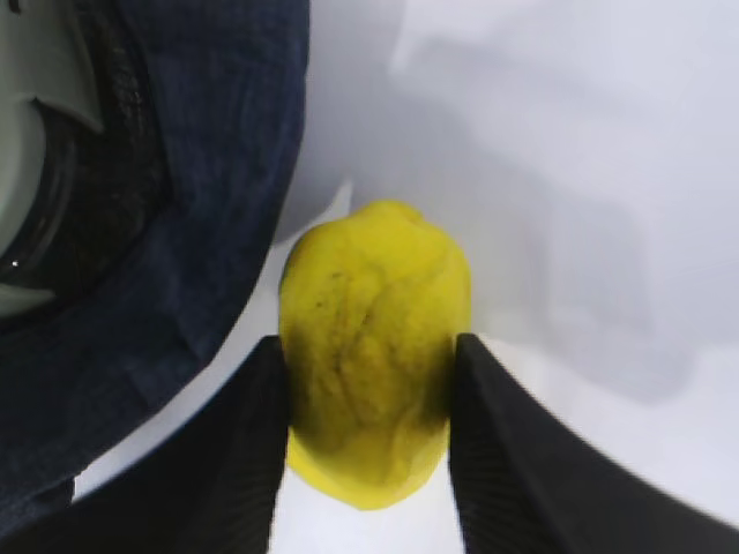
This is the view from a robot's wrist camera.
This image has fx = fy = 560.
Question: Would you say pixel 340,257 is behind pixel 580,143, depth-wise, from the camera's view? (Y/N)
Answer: N

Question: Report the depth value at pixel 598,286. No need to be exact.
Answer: ~14 centimetres

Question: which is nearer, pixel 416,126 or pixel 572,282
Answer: Pixel 572,282

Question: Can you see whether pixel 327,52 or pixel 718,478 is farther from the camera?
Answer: Pixel 327,52

